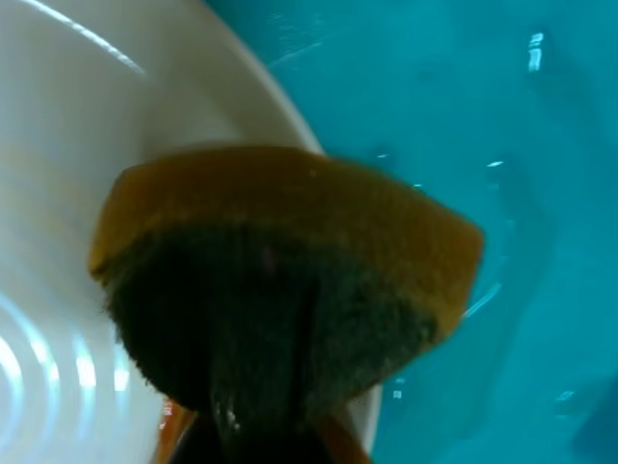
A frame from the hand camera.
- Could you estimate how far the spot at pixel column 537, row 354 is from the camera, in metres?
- 0.136 meters from the camera.
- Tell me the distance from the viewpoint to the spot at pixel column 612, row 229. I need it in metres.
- About 0.128 meters from the camera.
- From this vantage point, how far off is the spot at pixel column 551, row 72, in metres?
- Depth: 0.110 meters.
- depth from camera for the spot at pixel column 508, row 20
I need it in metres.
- That's 0.103 meters.
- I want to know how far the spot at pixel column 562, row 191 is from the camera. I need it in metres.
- Its depth is about 0.121 meters.
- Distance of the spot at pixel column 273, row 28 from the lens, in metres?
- It's about 0.092 meters away.
